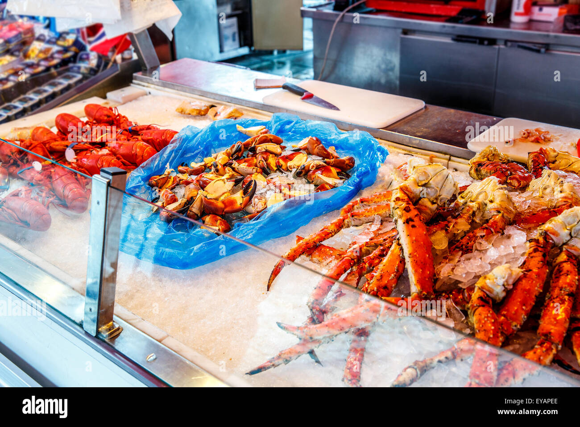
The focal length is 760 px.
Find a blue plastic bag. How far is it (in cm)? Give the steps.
Location: (259, 230)
Endpoints: (122, 230), (382, 146)
Apparent size = sqrt((382 - 122)^2 + (230 - 146)^2) = 273 px
True size: about 69.3 cm
Depth = focal length * true size / apparent size = 760 * 69.3 / 273 = 192.9 cm
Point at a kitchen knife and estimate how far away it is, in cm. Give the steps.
Location: (308, 96)
Endpoints: (283, 84), (339, 110)
Apparent size = sqrt((339 - 283)^2 + (110 - 84)^2) = 62 px
True size: about 20.5 cm
Depth = focal length * true size / apparent size = 760 * 20.5 / 62 = 251.3 cm
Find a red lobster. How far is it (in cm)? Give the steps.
Location: (95, 162)
Endpoints: (71, 165), (126, 166)
Apparent size = sqrt((126 - 71)^2 + (166 - 165)^2) = 55 px
True size: about 16.0 cm
Depth = focal length * true size / apparent size = 760 * 16.0 / 55 = 221.1 cm
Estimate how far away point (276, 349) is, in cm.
144.2
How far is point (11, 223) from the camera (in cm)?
180.8
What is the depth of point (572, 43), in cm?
289.5
